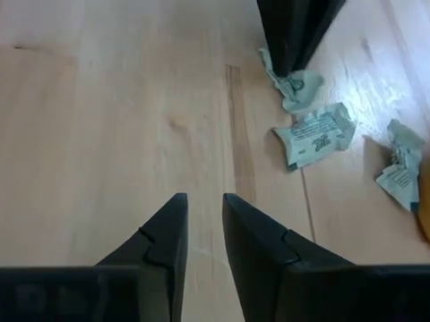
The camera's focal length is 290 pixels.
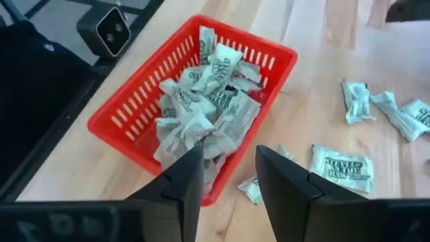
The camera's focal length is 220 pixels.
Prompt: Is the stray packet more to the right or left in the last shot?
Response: right

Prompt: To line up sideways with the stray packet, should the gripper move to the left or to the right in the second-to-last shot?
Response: right

